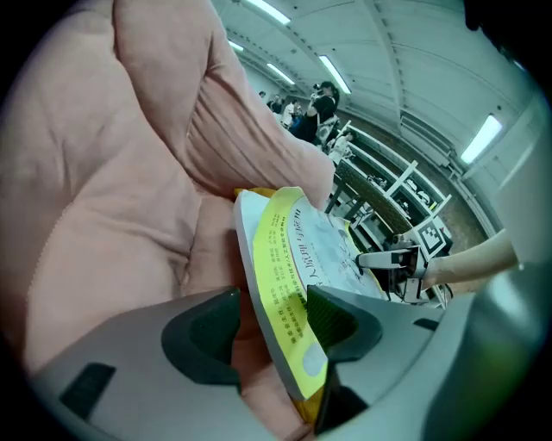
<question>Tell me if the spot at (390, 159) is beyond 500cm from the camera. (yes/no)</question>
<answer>no</answer>
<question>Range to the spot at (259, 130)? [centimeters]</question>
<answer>Close to 18.5cm.</answer>
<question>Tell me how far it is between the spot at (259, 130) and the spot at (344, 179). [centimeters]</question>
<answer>My estimate is 53.5cm.</answer>
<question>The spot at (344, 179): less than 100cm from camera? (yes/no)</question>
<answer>yes</answer>
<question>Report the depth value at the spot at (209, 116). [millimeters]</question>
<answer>Approximately 146mm.</answer>
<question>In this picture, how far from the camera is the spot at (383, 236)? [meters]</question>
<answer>Around 2.595m.</answer>
